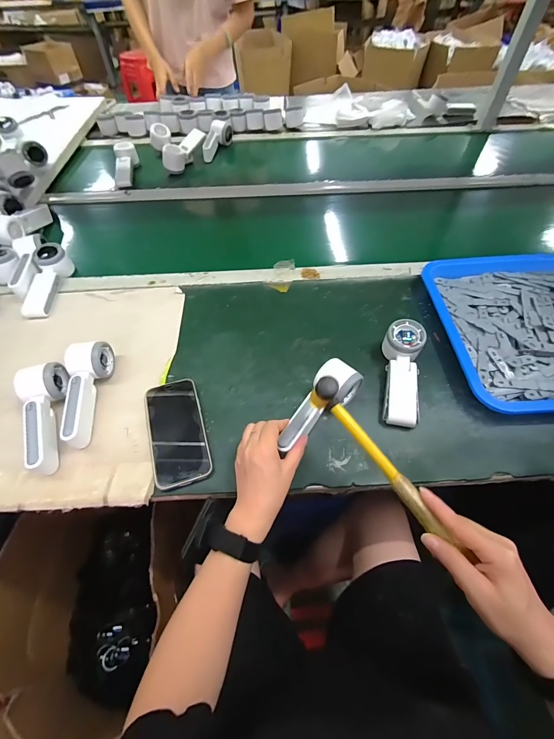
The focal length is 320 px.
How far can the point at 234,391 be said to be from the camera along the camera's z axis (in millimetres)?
523

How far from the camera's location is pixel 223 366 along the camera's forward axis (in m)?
0.551

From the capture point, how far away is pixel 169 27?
1.208m

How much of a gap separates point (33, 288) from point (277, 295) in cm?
47.1

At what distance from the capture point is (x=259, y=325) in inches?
23.53

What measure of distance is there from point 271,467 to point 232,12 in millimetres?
1636

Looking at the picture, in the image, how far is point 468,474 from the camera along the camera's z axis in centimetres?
44.0

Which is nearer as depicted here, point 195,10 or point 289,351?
point 289,351

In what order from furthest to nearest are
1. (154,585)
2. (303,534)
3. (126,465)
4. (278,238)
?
(278,238) > (303,534) > (154,585) > (126,465)

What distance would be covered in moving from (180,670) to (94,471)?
0.851 feet

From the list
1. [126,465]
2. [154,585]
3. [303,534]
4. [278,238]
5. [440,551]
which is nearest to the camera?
[440,551]

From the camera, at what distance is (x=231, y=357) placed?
56.3 cm

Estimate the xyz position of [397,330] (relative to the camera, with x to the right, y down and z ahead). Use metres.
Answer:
(0.192, -0.062, 0.515)

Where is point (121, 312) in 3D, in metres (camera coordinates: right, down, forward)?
(-0.300, -0.110, 0.624)

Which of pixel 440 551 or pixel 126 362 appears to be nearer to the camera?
pixel 440 551

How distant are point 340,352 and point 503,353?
0.253 metres

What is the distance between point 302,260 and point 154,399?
168.7 cm

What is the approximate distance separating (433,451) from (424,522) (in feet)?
0.493

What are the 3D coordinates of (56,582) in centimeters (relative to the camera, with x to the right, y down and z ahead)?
(-52.2, 50.5, 76.7)

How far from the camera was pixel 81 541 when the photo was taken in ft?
2.759

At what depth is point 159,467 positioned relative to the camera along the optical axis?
17.42 inches

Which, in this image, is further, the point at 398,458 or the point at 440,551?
the point at 398,458

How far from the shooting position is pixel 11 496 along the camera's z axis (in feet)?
1.413
